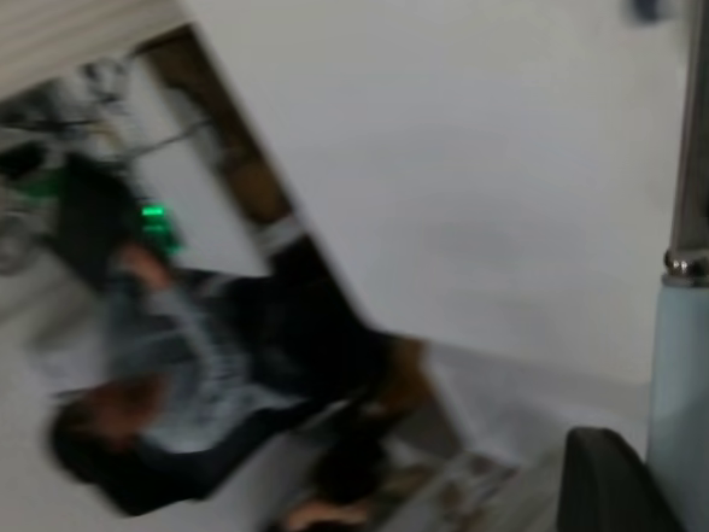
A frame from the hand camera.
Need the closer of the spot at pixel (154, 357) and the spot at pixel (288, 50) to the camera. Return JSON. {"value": "spot at pixel (288, 50)"}
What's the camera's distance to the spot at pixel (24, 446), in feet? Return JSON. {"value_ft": 9.9}
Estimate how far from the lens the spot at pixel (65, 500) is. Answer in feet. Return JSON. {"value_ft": 10.1}
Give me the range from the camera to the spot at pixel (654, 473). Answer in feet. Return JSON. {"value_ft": 0.3}
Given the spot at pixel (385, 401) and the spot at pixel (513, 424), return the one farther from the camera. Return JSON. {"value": "spot at pixel (385, 401)"}
